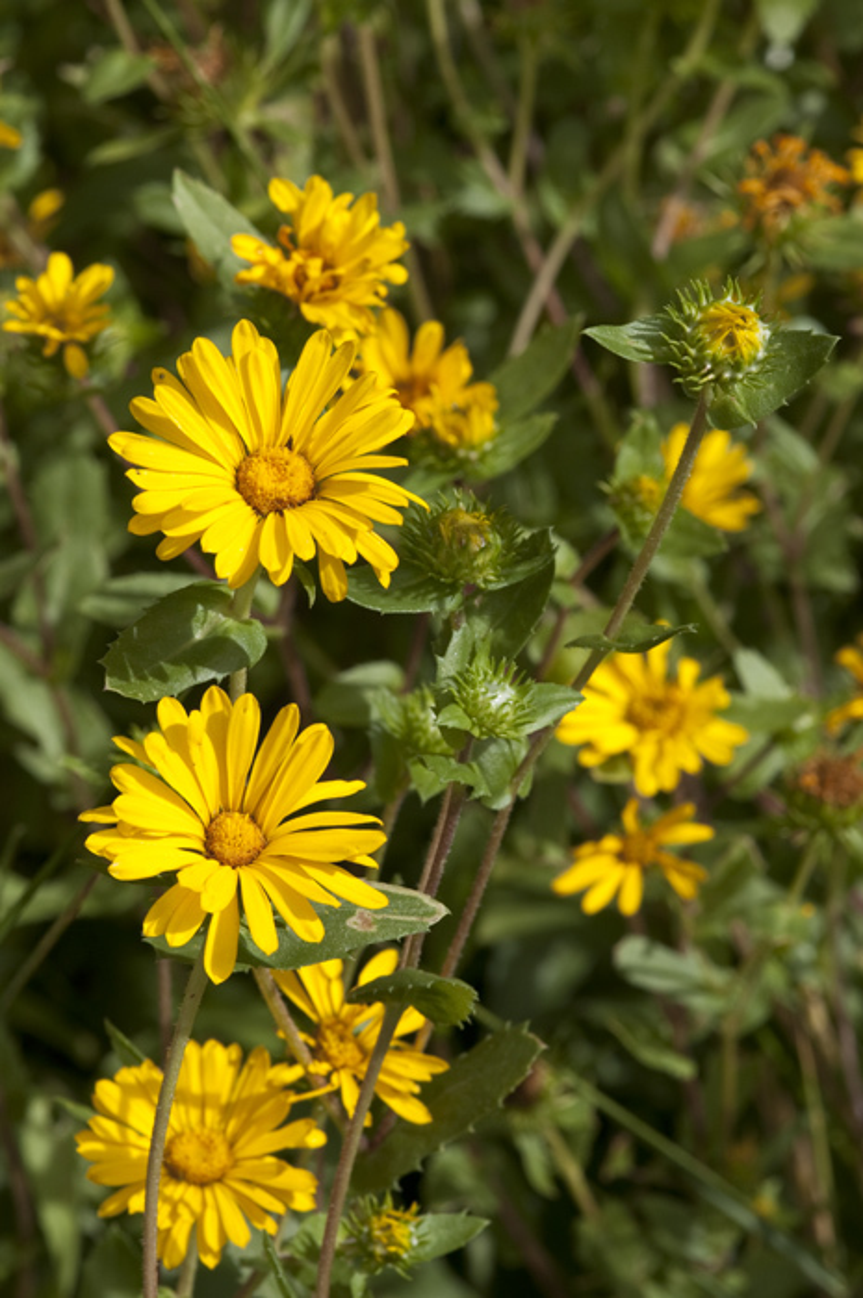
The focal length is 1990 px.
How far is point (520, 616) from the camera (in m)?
0.309
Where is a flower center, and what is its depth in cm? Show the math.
Pixel: (275, 481)
Opposite edges: (238, 484), (314, 477)
Span in the image = sqrt((314 - 238)**2 + (484 - 477)**2) = 76 px
True span ~ 1.1 cm
Distance = focal length * true span / span in the image = 1990 * 1.1 / 76 = 28.8 cm
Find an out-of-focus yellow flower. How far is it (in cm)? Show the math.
Pixel: (203, 1148)
Opposite edges: (78, 1133), (318, 1148)
Span in the image = sqrt((318 - 78)**2 + (1148 - 1133)**2) = 240 px
True span ~ 3.6 cm
Distance = focal length * true span / span in the image = 1990 * 3.6 / 240 = 29.9 cm
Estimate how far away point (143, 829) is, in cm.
27.3
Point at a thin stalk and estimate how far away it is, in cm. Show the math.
Pixel: (242, 614)
Opposite edges: (234, 701), (258, 566)
Span in the image = sqrt((258 - 234)**2 + (701 - 566)**2) = 137 px
True span ~ 2.1 cm
Distance = focal length * true span / span in the image = 1990 * 2.1 / 137 = 30.5 cm
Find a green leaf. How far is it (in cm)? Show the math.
Pixel: (334, 939)
Opposite edges: (160, 954), (446, 909)
Span in the image = sqrt((446 - 160)**2 + (954 - 909)**2) = 290 px
True span ~ 4.1 cm
Distance = focal length * true span / span in the image = 1990 * 4.1 / 290 = 28.1 cm
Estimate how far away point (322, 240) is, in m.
0.337
